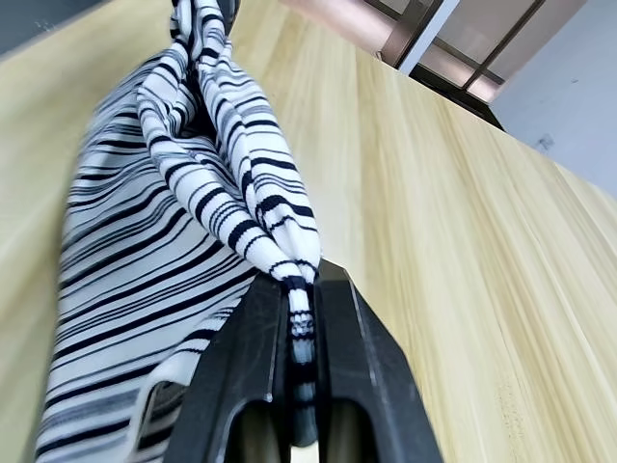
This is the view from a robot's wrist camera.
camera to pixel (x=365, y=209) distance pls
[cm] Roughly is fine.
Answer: 30 cm.
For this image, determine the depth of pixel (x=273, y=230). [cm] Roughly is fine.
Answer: 9 cm.
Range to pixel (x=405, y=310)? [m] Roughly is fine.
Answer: 0.24 m.
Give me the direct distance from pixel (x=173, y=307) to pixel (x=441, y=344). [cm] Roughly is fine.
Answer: 20 cm.
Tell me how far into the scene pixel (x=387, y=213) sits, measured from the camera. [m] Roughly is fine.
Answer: 0.31 m.
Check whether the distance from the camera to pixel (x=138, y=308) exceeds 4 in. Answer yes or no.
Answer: Yes.
